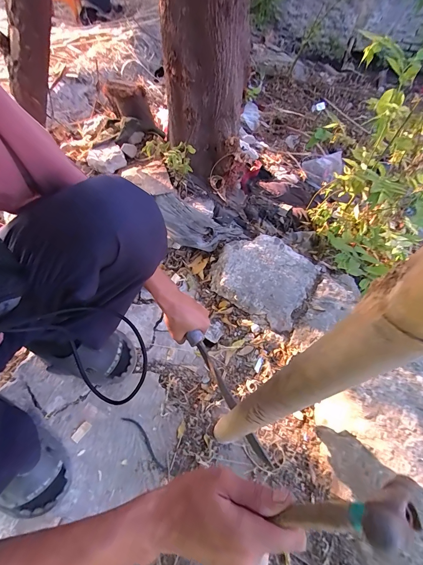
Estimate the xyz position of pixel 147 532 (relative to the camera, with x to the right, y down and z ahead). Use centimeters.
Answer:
(-5.9, 23.2, 25.7)

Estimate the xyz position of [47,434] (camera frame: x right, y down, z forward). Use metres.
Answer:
(-0.345, 0.319, 0.583)

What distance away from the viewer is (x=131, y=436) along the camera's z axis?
0.64m

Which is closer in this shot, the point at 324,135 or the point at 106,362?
the point at 106,362

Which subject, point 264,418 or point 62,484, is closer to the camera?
point 264,418

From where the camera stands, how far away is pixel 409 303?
153mm

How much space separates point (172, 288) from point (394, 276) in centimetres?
40.6

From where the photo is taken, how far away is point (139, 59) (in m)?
1.85

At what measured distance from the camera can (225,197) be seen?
88.6 cm

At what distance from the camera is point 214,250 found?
829mm

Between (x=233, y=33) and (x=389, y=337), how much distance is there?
80.1 cm

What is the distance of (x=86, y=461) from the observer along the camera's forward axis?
59.9 cm

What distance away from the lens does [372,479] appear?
584 millimetres

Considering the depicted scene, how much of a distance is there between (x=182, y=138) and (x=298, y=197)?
731 millimetres

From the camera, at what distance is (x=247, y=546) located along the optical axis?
9.10 inches

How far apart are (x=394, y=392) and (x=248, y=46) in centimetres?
91.4

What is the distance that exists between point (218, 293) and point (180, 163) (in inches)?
15.40

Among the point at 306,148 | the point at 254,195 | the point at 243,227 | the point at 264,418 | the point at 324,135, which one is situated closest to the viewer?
the point at 264,418

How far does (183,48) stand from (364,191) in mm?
747

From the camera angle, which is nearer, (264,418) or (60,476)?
(264,418)

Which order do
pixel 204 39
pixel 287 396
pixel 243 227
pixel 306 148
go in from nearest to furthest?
pixel 287 396, pixel 204 39, pixel 243 227, pixel 306 148

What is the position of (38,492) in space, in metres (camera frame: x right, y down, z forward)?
(-0.325, 0.393, 0.520)

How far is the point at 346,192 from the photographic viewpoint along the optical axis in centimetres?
110.1
